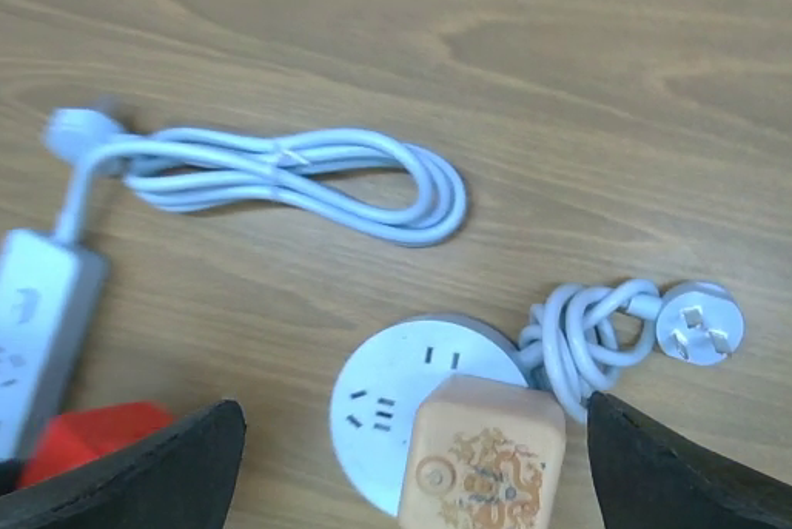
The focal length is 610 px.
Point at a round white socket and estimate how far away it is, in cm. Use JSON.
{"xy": [406, 360], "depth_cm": 28.6}
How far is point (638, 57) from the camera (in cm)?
28.8
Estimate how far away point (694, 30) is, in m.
0.283
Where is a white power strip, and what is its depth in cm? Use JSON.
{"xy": [46, 283], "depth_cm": 31.5}
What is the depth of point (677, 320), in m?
0.271
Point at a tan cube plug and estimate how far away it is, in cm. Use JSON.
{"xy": [487, 440], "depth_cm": 22.1}
